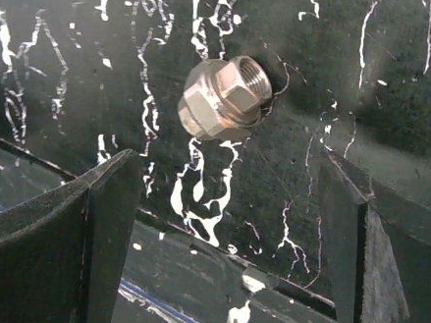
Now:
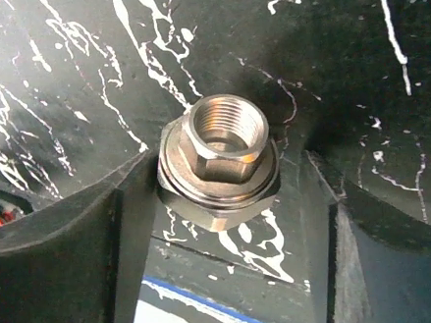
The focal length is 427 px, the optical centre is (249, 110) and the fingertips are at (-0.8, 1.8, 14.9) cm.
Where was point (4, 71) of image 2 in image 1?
[57, 11]
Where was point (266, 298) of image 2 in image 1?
[179, 272]
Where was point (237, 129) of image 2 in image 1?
[255, 81]
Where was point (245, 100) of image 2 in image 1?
[261, 68]
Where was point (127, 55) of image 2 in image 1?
[182, 23]
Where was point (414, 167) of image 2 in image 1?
[347, 140]
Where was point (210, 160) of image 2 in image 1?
[236, 86]
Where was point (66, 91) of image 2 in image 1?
[107, 40]
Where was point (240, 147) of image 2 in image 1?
[254, 91]
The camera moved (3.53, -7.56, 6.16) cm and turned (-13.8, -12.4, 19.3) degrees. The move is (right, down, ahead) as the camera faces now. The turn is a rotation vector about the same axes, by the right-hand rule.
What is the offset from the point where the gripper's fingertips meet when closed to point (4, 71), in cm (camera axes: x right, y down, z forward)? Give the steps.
Same point in image 1: (57, 11)
Lens distortion: small
With the camera's turn undone = (57, 11) rotated by (13.8, 12.4, -19.3) degrees = (112, -36)
Disparity in x = 112 − 4 = 108 px
Pixels from centre = 112 − 249 = -137 px
Depth = (focal length × move right − pixels from centre × move ahead) / disparity = (427 × 3.53 − (-137) × 6.16) / 108 = (1507.31 − (-843.92)) / 108 = 2351.23 / 108 = 21.8 cm
Right of the camera = (x − centre x) × depth / focal length = (4 − 249) × 21.8 / 427 = -12.5 cm
Down from the camera = (y − centre y) × depth / focal length = (71 − 110) × 21.8 / 427 = -2.0 cm
From the fingertips = (right, down, depth) − fingertips = (-12.5, -2.0, 21.8) − (-0.8, 1.8, 14.9) = (-11.7, -3.8, 6.9) cm
Would the fingertips close on that exact spot? no
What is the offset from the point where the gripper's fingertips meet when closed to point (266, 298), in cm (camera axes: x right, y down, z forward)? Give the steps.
Same point in image 1: (179, 272)
Lens distortion: small
With the camera's turn undone = (179, 272) rotated by (13.8, 12.4, -19.3) degrees = (309, 162)
Disparity in y = 162 − 298 = -136 px
Pixels from centre = 162 − 110 = 52 px
Depth = (focal length × move down − pixels from centre × move ahead) / disparity = (427 × (-7.56) − 52 × 6.16) / (-136) = (-3228.12 − 320.32) / (-136) = -3548.44 / (-136) = 26.1 cm
Right of the camera = (x − centre x) × depth / focal length = (266 − 249) × 26.1 / 427 = 1.0 cm
Down from the camera = (y − centre y) × depth / focal length = (298 − 110) × 26.1 / 427 = 11.5 cm
From the fingertips = (right, down, depth) − fingertips = (1.0, 11.5, 26.1) − (-0.8, 1.8, 14.9) = (1.8, 9.7, 11.2) cm
Would the fingertips close on that exact spot? no
